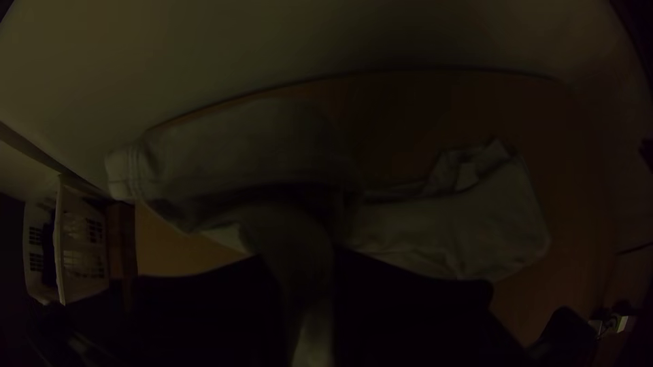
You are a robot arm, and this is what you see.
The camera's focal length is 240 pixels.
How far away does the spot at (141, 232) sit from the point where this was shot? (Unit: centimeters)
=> Roughly 31.2 cm.
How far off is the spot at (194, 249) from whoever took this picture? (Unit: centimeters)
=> Close to 29.9 cm.
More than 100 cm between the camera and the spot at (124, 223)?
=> No
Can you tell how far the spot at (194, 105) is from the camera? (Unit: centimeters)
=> The spot at (194, 105) sits about 37.3 cm away.
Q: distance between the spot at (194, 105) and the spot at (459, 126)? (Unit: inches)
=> Estimated: 18.1 in.
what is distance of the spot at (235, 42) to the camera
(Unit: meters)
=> Approximately 0.278 m.
